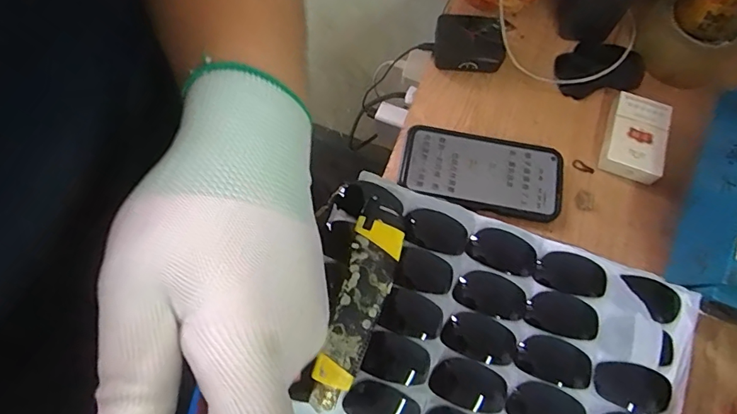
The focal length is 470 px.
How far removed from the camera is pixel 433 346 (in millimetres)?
354

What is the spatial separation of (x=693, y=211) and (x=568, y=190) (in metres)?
0.111

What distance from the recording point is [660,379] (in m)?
0.356

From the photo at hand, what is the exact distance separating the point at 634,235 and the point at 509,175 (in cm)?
13.9

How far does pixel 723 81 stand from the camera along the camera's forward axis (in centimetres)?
51.8

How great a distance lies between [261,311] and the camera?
5.82 inches

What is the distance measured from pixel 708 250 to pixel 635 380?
0.435ft

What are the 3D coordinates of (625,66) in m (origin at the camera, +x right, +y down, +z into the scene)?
(0.294, -0.161, 0.539)

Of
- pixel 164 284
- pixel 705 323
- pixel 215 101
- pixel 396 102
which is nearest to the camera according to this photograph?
pixel 164 284

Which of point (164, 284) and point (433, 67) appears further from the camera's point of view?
point (433, 67)

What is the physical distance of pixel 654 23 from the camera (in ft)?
1.670

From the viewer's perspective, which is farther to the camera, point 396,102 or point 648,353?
point 396,102

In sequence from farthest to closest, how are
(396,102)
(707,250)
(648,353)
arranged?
1. (396,102)
2. (707,250)
3. (648,353)

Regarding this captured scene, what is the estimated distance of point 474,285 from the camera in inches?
15.58

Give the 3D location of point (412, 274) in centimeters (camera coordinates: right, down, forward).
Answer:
(3.7, 5.7, 39.5)

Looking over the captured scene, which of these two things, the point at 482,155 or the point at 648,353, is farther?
the point at 482,155

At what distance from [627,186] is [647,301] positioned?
0.166 meters

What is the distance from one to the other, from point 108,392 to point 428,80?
0.470 meters

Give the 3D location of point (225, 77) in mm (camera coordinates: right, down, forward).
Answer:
(-57, -52, 188)

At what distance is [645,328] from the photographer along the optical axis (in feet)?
1.185

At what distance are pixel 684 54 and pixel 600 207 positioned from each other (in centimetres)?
19.6

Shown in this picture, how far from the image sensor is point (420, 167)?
48.6 cm

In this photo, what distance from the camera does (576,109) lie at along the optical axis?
530mm
